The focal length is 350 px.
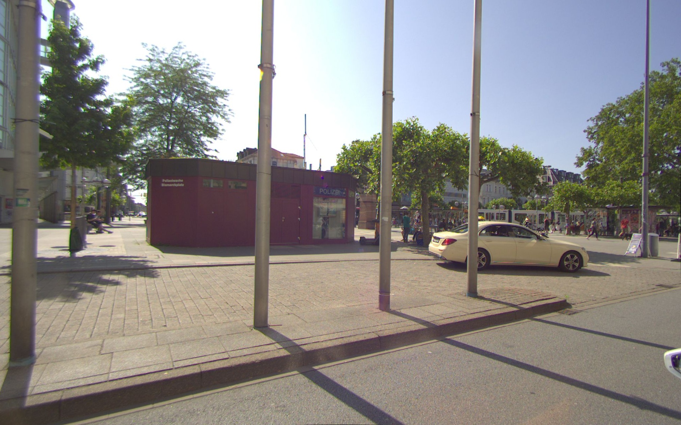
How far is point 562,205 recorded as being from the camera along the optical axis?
34.0m

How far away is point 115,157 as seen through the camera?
11.5 m

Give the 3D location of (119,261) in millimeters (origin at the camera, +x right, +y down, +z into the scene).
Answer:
(-5615, 1118, 8763)

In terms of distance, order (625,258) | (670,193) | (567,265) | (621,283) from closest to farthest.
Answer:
(621,283), (567,265), (625,258), (670,193)

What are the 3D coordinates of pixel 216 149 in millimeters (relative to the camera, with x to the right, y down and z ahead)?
(-16963, -8372, 46684)

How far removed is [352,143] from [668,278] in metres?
13.8

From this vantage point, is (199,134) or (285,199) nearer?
(285,199)

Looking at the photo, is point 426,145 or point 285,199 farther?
point 426,145

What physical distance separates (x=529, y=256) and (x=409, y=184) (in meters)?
5.16

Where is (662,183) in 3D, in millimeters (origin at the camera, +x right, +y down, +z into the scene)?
(36868, -3465, 40368)

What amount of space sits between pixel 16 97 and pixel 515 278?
9576 mm

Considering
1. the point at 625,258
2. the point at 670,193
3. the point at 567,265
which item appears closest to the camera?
the point at 567,265

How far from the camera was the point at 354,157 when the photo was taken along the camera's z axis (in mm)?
19784

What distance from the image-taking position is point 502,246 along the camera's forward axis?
10642mm

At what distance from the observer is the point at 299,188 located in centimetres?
1579

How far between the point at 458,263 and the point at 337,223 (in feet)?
24.2

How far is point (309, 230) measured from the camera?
16.1m

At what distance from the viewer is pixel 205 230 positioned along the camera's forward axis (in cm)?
1360

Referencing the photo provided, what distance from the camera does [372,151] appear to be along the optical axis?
15553 millimetres

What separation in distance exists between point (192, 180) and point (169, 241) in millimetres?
2451

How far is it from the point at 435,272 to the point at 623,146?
3700 centimetres

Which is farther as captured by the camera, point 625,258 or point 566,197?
point 566,197

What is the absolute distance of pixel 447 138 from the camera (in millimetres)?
15740
